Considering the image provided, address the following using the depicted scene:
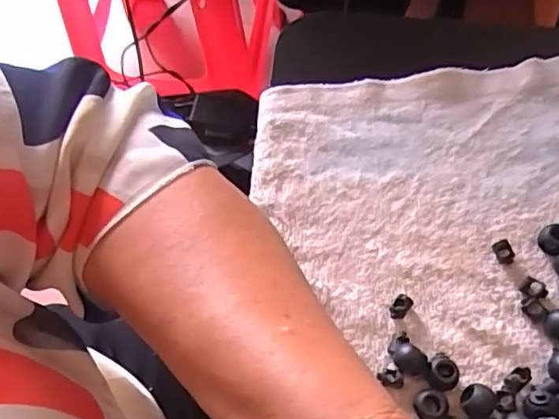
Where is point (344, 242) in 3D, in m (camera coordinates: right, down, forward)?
(0.034, 0.019, 0.299)

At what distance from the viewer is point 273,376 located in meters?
0.20

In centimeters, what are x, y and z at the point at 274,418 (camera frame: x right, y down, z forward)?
(-0.2, 7.6, 19.9)

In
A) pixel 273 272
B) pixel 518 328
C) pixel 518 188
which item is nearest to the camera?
pixel 273 272

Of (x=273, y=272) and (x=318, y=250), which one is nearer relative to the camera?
(x=273, y=272)

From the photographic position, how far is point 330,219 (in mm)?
305

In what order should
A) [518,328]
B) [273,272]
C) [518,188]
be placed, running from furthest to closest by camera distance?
[518,188]
[518,328]
[273,272]

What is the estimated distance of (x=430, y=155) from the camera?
0.32 meters

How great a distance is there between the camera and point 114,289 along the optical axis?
26.2 cm

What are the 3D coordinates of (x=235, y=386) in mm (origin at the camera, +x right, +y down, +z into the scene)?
(-16, 68, 211)

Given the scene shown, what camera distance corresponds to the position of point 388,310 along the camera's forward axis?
0.920 ft

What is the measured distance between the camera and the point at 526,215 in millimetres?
307

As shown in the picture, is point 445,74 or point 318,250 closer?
point 318,250

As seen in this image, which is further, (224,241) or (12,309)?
(12,309)

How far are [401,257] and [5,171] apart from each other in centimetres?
19.0

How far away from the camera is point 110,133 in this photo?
0.27m

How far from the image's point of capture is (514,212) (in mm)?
307

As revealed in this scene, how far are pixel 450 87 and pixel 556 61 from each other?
0.07 meters

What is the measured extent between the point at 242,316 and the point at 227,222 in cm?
5.0

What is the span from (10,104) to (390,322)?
7.95 inches

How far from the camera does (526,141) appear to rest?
32.8 cm

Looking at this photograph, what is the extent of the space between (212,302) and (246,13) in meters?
1.24

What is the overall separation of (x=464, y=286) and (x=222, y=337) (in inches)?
5.38
